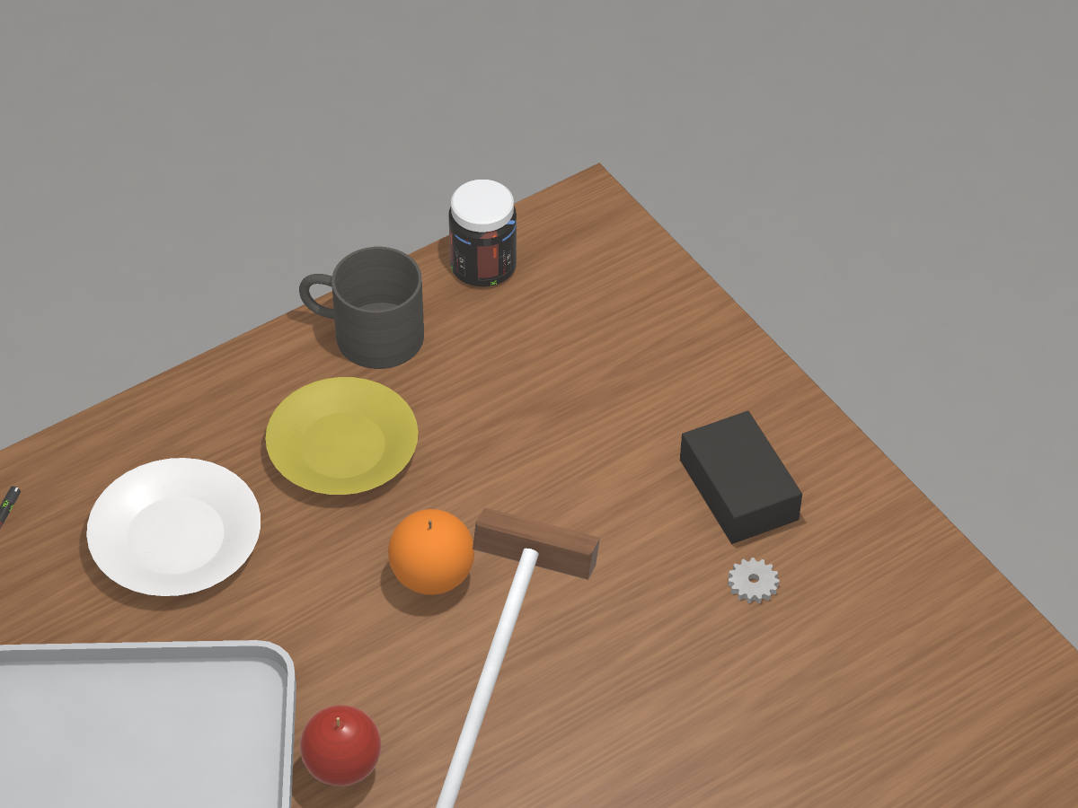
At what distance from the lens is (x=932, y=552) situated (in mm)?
2345

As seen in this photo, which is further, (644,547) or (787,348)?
(787,348)

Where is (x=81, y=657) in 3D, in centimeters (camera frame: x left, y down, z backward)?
(40.4, 22.4, -225.6)

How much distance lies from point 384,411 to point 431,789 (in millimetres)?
415

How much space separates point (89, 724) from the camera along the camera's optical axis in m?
2.216

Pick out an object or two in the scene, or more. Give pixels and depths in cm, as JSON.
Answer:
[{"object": "box", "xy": [740, 477], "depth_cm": 234.7}, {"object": "gear", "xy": [751, 588], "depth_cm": 230.8}]

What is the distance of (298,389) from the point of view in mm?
2441

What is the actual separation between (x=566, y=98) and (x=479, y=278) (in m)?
1.599

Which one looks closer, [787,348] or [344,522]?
[344,522]

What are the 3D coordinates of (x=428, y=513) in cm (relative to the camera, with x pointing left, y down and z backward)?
(9.8, 9.8, -228.6)

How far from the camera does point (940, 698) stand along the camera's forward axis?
224.3cm

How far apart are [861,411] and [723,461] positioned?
1348mm

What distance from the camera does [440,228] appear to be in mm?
3903

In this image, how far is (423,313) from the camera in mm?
2530

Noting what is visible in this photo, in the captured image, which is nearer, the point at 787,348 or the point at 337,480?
the point at 337,480

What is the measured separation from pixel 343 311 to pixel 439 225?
1.480 m

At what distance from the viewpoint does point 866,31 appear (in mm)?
4196

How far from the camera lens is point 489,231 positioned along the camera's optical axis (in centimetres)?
248.9
